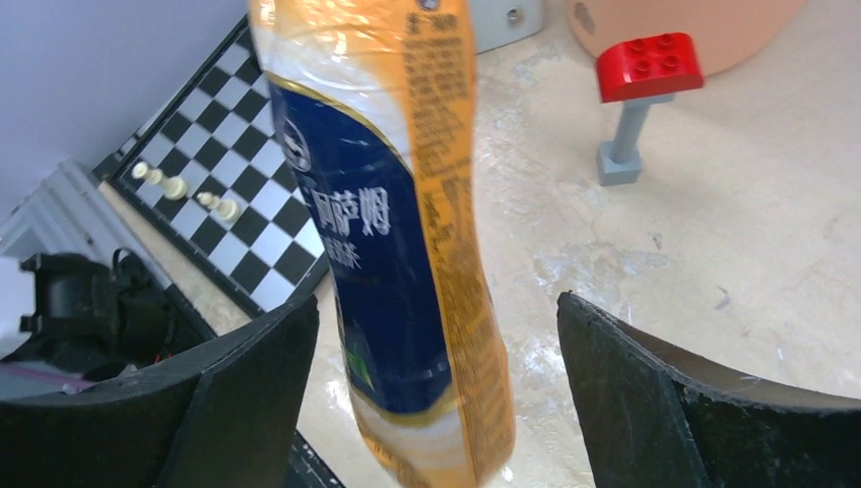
> I need to center on the bottle at (369, 60). Shift left or right?
A: right
B: left
B
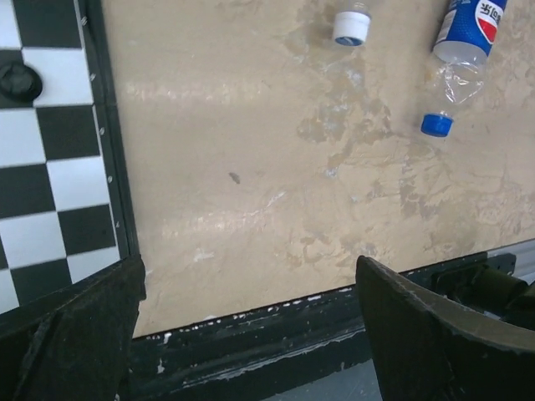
> I need to center on the white cap at (353, 21). Shift left or right?
A: left
B: right
B
